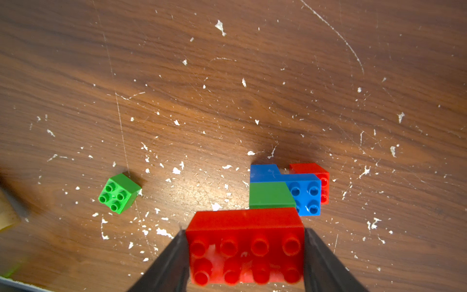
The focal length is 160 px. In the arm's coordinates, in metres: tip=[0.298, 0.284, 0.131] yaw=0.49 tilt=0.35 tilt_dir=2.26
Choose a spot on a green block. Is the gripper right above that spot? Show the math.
Green block: pixel (270, 194)
Where the gripper would land: (242, 240)
Offset right in the image ≈ 0.018 m
Offset up in the image ≈ 0.015 m
Image right, in the arm's axes = (cos(yaw), sin(yaw)) = (cos(0.49), sin(0.49)) = (0.882, 0.471)
Image up, in the arm's axes = (-sin(yaw), cos(yaw)) = (-0.471, 0.882)
Move = offset right · image right + offset up · image up = 0.018 · (0.882, 0.471) + 0.015 · (-0.471, 0.882) = (0.009, 0.022) m
Target = tip + move = (0.298, 0.284) + (0.009, 0.022) = (0.307, 0.306) m
Distance to move = √(0.009² + 0.022²) = 0.024 m
Lined up (within 0.02 m)? 0.024 ≥ 0.02, so no
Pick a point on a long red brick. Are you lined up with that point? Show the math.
Long red brick: pixel (244, 255)
Where the gripper would land: (242, 240)
Offset right in the image ≈ 0.002 m
Offset up in the image ≈ 0.001 m
Image right, in the arm's axes = (cos(yaw), sin(yaw)) = (cos(0.49), sin(0.49)) = (0.882, 0.471)
Image up, in the arm's axes = (-sin(yaw), cos(yaw)) = (-0.471, 0.882)
Move = offset right · image right + offset up · image up = 0.002 · (0.882, 0.471) + 0.001 · (-0.471, 0.882) = (0.001, 0.002) m
Target = tip + move = (0.298, 0.284) + (0.001, 0.002) = (0.299, 0.286) m
Distance to move = √(0.001² + 0.002²) = 0.002 m
Lined up (within 0.02 m)? 0.002 < 0.02, so yes
